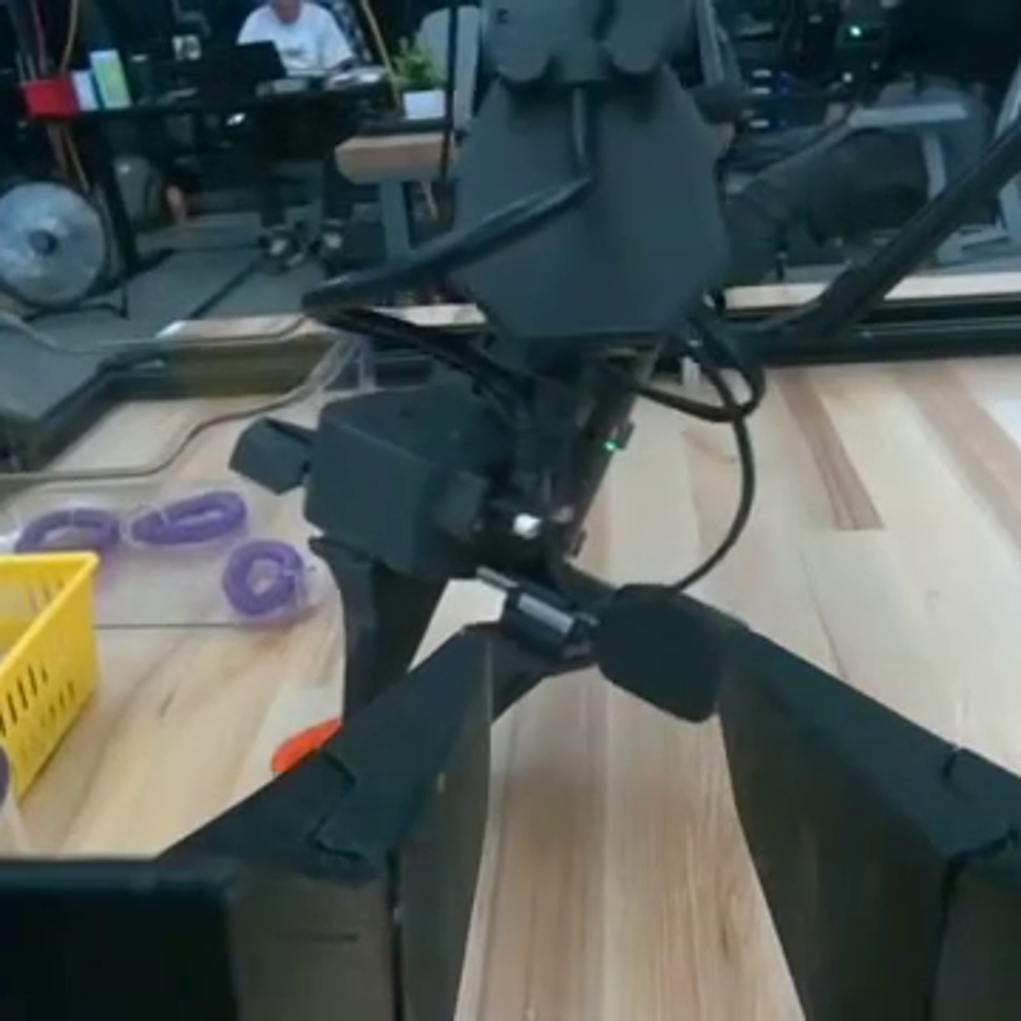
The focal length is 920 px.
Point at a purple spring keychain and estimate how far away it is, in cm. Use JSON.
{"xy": [197, 520], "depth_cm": 47.7}
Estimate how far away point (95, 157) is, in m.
3.741
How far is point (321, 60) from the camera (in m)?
3.610
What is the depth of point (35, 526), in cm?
48.8
